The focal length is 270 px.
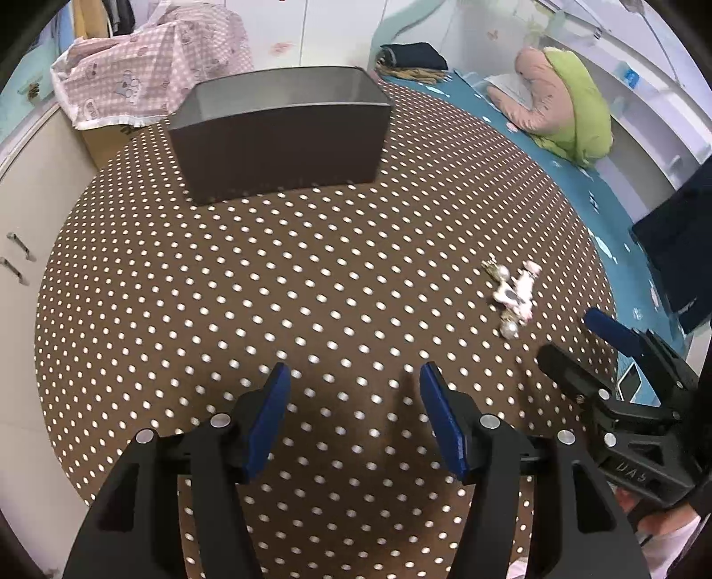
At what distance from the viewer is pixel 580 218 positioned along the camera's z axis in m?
0.244

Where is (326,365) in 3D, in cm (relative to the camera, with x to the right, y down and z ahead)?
(-1.6, 3.4, 13.9)

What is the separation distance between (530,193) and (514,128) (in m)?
1.216

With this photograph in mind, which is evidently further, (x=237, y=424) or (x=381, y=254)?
(x=381, y=254)

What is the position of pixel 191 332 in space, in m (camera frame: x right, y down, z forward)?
(-0.094, 0.019, 0.135)

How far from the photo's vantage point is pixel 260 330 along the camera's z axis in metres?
0.142

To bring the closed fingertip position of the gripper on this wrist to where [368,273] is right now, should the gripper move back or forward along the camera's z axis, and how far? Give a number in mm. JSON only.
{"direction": "forward", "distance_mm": 36}

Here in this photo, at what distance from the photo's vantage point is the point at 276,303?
0.150 m

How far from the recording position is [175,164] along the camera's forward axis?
195 mm

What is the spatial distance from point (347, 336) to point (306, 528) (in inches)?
4.19

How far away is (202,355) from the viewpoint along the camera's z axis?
5.15 inches

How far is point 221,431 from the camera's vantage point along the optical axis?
2.65 inches

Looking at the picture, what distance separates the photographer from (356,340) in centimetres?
14.7

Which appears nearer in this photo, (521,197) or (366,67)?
(521,197)

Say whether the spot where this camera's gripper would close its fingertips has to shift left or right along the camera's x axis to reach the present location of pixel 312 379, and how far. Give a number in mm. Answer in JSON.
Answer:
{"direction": "left", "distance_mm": 23}

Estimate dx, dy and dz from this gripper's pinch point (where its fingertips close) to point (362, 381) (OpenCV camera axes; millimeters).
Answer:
(2, 7, 8)

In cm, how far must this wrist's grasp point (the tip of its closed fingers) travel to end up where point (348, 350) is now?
1.6

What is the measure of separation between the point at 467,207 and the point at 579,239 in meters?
0.150

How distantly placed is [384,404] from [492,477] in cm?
8.5

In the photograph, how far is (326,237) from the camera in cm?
17.5

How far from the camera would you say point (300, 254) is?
0.167 m

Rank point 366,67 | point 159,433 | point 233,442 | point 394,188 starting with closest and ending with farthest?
point 233,442 → point 159,433 → point 394,188 → point 366,67

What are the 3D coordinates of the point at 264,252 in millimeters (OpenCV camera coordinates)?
(-59, -29, 165)

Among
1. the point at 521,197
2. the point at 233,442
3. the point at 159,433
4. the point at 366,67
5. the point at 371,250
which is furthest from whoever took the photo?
the point at 366,67

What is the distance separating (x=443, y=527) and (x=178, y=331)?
18.4cm

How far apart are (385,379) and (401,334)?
0.089 ft

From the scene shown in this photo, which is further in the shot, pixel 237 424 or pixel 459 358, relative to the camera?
pixel 459 358
